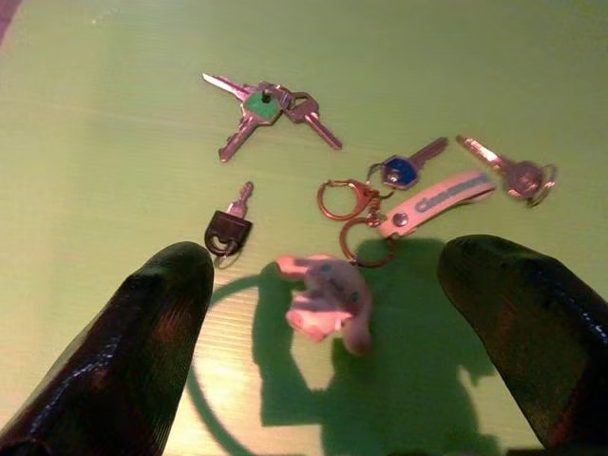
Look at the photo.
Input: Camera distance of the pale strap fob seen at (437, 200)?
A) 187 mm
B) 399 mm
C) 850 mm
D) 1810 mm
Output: A) 187 mm
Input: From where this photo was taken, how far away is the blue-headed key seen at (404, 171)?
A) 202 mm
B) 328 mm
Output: A) 202 mm
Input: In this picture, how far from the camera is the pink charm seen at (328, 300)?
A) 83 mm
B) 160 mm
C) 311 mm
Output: B) 160 mm
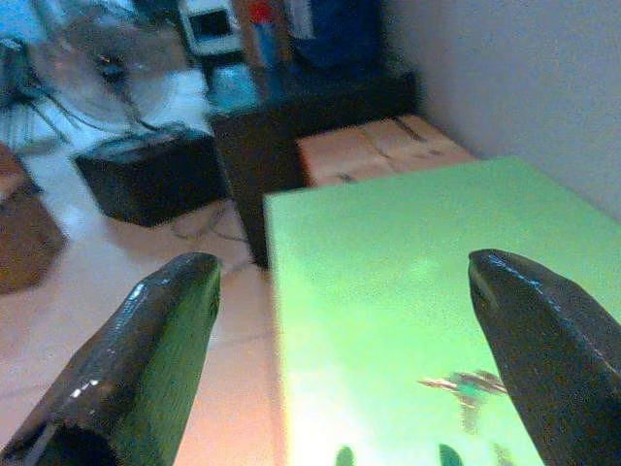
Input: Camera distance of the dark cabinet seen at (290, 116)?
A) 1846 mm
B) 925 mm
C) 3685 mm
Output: B) 925 mm
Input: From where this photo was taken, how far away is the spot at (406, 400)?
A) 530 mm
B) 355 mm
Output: B) 355 mm
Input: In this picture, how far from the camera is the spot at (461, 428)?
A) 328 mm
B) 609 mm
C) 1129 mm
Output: A) 328 mm
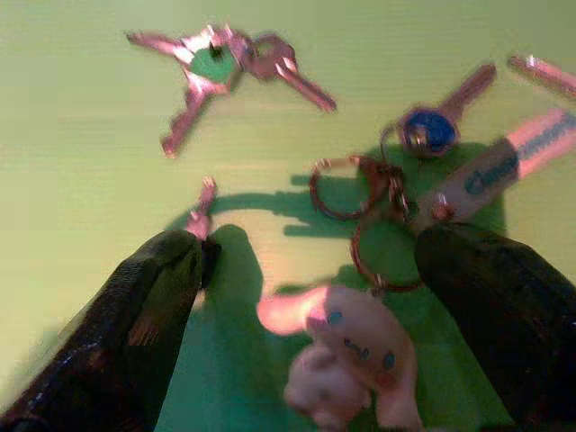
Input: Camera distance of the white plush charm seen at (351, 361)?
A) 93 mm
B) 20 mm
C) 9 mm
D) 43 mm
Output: A) 93 mm
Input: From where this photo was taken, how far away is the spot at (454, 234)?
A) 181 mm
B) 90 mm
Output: B) 90 mm
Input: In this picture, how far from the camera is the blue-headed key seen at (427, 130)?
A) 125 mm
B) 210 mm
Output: A) 125 mm
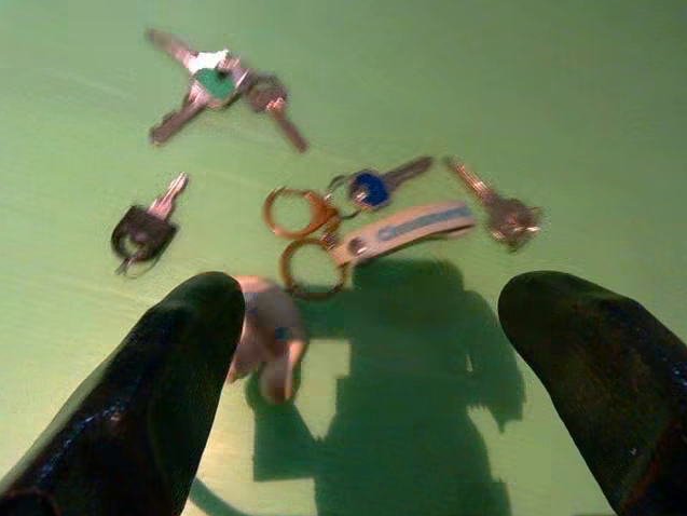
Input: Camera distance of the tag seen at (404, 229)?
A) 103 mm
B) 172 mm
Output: B) 172 mm
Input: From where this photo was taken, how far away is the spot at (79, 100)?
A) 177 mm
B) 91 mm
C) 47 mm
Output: A) 177 mm
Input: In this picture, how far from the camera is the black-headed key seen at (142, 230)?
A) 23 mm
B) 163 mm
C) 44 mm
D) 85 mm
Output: B) 163 mm
